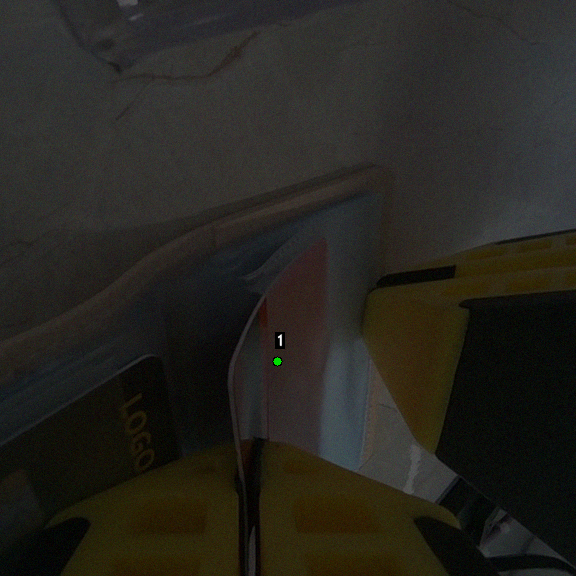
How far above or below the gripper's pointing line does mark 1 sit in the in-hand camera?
Up by 0.4 inches
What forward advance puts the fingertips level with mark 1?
0.9 inches
